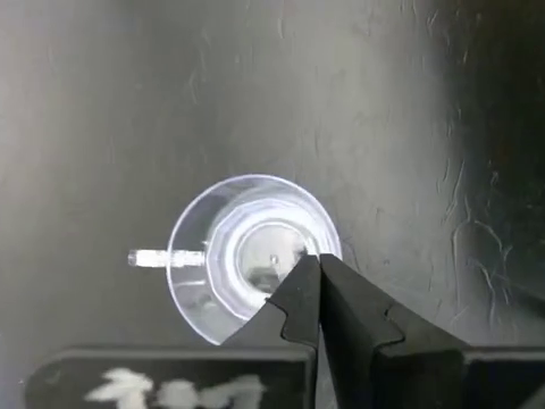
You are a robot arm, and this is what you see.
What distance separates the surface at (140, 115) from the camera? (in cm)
26.2cm
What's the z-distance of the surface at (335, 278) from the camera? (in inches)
3.3in
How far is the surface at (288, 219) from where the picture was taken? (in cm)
23.7cm
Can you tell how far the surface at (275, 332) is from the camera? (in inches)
2.4in
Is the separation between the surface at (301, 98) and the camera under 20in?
yes
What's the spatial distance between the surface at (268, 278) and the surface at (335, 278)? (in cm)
14.8cm
